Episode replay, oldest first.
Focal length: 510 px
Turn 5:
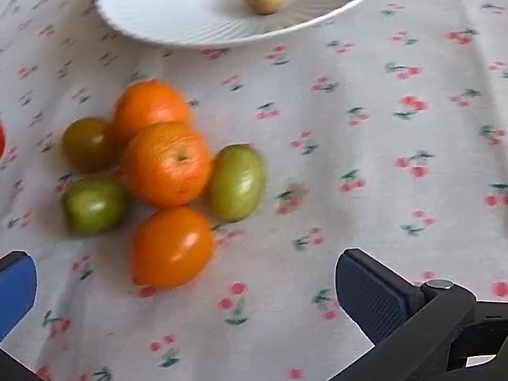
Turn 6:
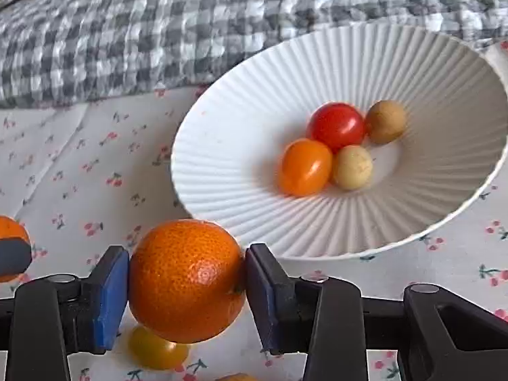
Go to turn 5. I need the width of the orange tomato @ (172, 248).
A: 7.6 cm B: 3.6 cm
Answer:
B
